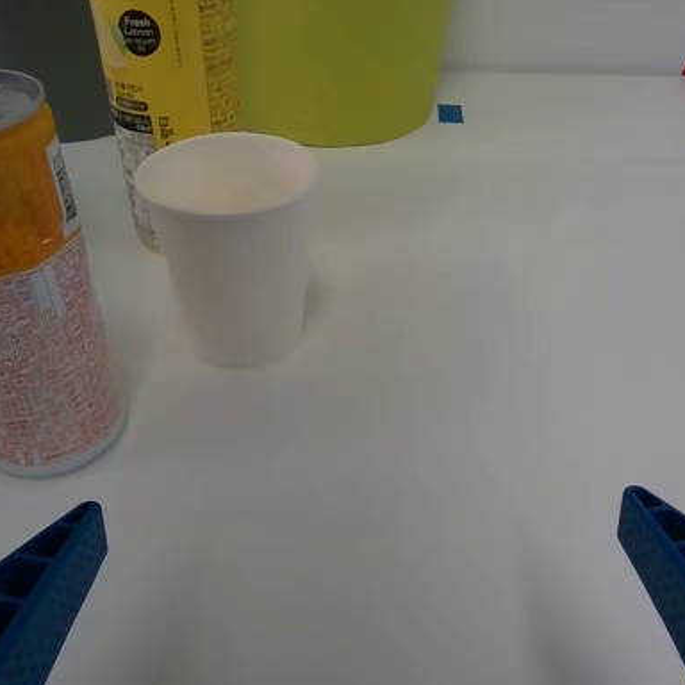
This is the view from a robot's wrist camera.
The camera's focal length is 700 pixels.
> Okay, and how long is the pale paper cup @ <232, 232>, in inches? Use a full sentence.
Lengthwise, the pale paper cup @ <232, 232> comes in at around 3.9 inches.
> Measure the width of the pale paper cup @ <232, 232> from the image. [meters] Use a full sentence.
The pale paper cup @ <232, 232> is roughly 0.055 meters across.
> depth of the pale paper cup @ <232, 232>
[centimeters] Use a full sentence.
The z-distance from the camera to the pale paper cup @ <232, 232> is 25.1 centimeters.
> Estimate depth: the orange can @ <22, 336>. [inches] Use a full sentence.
The camera is separated from the orange can @ <22, 336> by 8.5 inches.
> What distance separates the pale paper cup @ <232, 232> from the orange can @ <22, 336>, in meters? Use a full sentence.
The estimated distance from the orange can @ <22, 336> to the pale paper cup @ <232, 232> is 0.077 meters.
